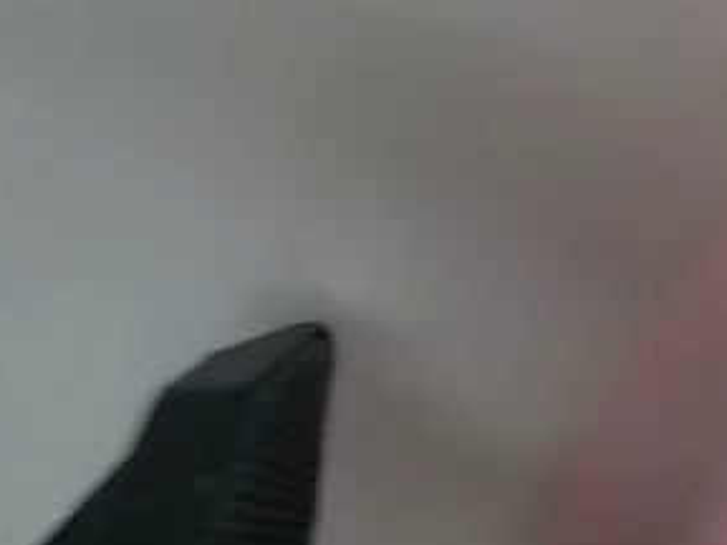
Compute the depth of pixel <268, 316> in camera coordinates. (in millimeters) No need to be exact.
112 millimeters

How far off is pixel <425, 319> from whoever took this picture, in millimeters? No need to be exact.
114 millimeters

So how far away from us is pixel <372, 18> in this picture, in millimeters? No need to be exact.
112 millimeters

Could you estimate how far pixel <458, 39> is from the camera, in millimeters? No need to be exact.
114 millimeters

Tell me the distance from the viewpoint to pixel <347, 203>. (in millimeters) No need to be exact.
113 millimeters

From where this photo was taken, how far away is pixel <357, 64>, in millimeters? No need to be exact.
112 millimeters

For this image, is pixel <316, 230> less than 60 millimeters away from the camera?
No

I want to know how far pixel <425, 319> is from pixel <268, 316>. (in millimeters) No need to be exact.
17 millimeters

